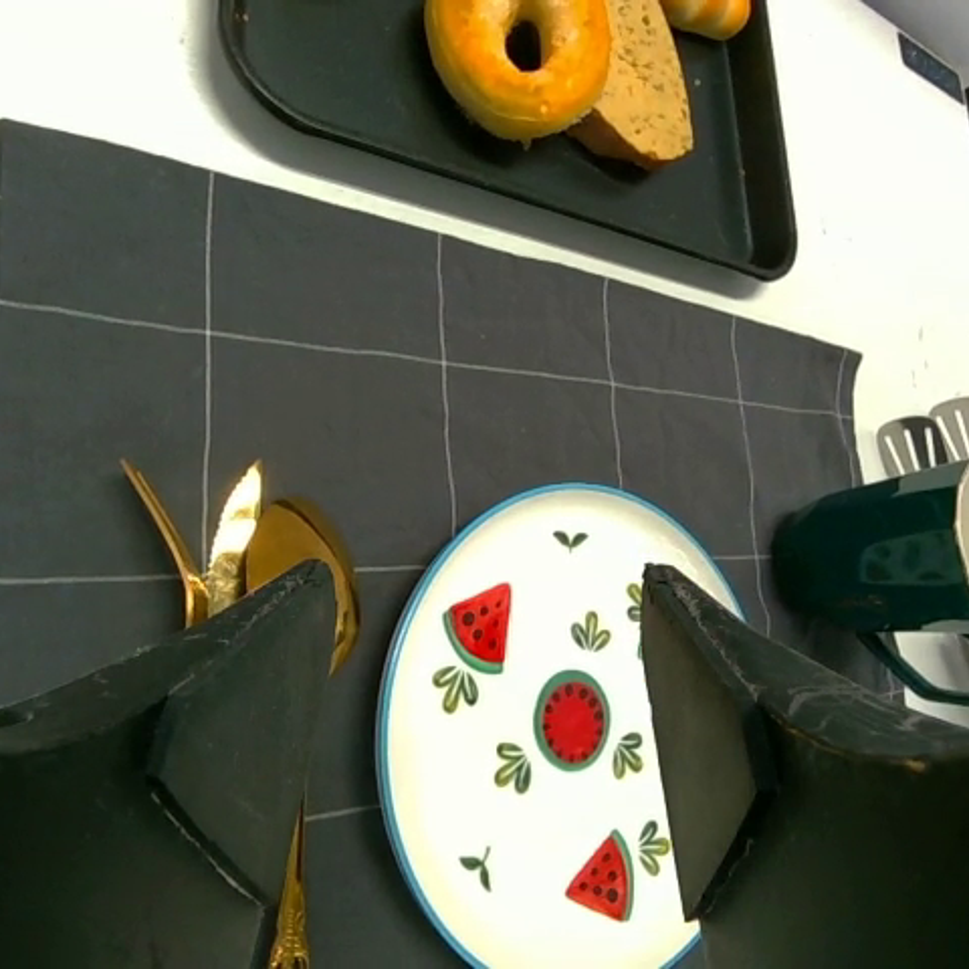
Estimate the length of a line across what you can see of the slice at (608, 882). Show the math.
Physical size ≈ 2.9 cm
Edge pixels: (595, 909), (627, 846)
Apparent size = √((627 − 595)² + (909 − 846)²) = 71 px
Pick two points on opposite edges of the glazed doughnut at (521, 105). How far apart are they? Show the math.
Physical size ≈ 7.8 cm
Edge pixels: (437, 70), (606, 70)
Apparent size = 606 − 437 = 169 px
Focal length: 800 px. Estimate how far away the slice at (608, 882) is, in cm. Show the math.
Depth = focal length × physical size / apparent size = 800 × 2.9 / 71 = 32.7 cm
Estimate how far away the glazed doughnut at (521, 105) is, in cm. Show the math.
Depth = focal length × physical size / apparent size = 800 × 7.8 / 169 = 36.9 cm
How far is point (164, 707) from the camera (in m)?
0.080
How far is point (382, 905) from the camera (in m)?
0.282
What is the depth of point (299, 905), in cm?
26.2
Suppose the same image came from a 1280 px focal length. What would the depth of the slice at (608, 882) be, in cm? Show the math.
Depth = focal length × physical size / apparent size = 1280 × 2.9 / 71 = 52.3 cm
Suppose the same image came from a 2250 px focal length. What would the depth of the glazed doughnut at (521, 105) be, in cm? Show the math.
Depth = focal length × physical size / apparent size = 2250 × 7.8 / 169 = 103.8 cm
